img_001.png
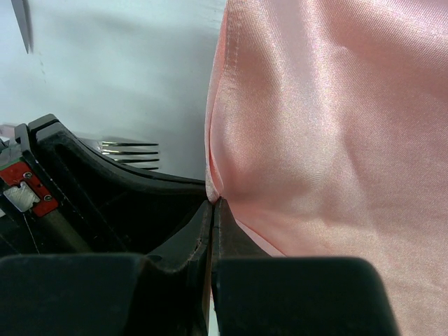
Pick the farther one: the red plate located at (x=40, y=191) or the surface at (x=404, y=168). surface at (x=404, y=168)
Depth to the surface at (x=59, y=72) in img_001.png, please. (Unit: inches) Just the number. 9.3
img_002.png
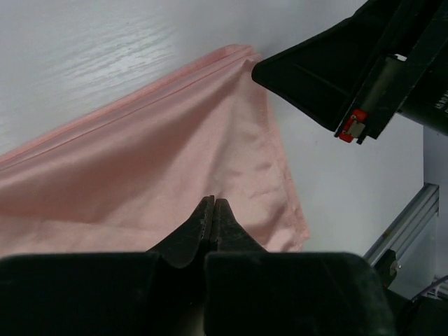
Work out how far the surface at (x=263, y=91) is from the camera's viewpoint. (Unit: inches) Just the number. 10.3
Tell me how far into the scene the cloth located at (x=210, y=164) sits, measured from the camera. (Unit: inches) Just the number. 9.5
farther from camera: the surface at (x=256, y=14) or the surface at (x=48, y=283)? surface at (x=256, y=14)
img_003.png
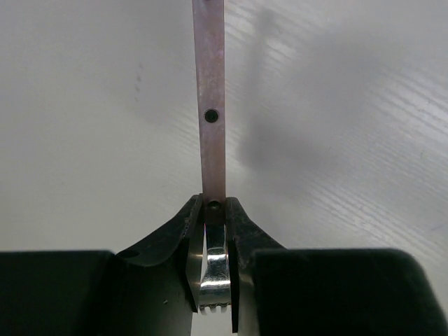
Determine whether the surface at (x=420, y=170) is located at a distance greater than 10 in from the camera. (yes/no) no
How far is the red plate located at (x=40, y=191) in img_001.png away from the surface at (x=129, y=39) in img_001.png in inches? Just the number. 5.7
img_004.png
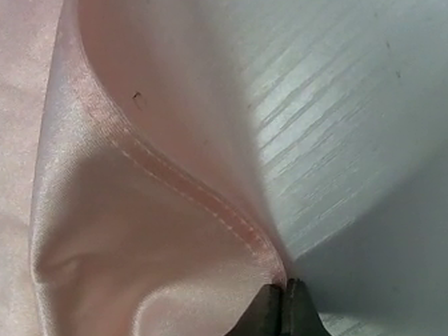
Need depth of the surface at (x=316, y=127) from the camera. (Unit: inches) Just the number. 5.2
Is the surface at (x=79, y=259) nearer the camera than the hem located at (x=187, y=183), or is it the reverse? hem located at (x=187, y=183)
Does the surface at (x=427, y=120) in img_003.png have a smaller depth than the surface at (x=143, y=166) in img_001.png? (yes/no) yes
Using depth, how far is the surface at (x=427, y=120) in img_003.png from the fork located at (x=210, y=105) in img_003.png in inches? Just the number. 4.7
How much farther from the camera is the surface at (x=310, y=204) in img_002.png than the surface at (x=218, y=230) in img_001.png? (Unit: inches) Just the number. 9.5
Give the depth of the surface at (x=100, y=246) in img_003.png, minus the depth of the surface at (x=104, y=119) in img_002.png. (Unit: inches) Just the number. 2.6
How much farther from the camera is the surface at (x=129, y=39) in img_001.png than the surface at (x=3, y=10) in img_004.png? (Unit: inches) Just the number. 1.4
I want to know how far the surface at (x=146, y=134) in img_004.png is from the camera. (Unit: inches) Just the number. 5.8
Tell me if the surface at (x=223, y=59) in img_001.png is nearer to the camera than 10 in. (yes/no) yes
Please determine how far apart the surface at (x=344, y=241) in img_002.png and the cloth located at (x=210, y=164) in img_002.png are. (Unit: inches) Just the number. 10.9
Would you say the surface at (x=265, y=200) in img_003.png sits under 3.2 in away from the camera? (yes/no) no
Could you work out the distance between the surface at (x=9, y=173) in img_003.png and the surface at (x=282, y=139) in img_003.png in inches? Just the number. 9.8
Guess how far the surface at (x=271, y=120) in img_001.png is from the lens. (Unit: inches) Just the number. 5.8
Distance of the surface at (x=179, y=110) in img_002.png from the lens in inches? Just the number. 8.5
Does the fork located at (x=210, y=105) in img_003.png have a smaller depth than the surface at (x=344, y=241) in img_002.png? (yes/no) yes
